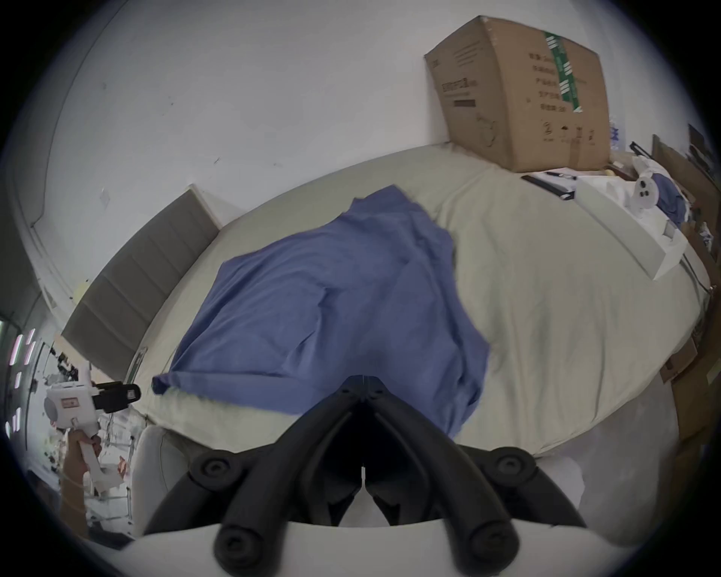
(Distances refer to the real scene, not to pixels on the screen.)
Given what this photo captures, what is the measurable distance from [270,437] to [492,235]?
453 millimetres

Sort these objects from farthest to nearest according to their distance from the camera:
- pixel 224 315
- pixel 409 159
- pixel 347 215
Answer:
pixel 409 159 > pixel 347 215 > pixel 224 315

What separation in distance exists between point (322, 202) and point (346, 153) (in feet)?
1.57

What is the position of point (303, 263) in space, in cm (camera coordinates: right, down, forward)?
(-11.8, -5.2, 43.2)

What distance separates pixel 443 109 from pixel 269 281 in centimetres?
110.6

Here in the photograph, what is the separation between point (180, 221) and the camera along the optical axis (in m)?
0.89

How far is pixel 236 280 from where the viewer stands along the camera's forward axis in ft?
1.59

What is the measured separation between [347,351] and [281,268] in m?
0.28

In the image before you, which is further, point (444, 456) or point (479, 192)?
point (479, 192)

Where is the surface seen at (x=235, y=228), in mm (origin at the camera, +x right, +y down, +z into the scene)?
(-665, -324, 989)

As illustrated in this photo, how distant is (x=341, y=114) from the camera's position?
0.81 meters

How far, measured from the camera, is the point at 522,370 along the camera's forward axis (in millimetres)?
174

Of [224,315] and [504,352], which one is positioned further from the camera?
[224,315]

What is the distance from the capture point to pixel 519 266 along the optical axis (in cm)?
26.0

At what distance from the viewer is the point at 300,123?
83.4 cm

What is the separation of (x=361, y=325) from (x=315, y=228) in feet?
1.19

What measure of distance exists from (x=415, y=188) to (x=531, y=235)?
1.107ft

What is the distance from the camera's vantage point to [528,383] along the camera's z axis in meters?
0.16

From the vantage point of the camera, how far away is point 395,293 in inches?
11.64

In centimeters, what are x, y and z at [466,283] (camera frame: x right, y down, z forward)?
(14.9, -0.8, 27.7)

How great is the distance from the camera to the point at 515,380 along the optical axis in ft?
0.56

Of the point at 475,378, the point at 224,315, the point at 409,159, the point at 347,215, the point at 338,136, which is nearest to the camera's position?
the point at 475,378

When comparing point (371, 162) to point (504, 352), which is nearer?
point (504, 352)
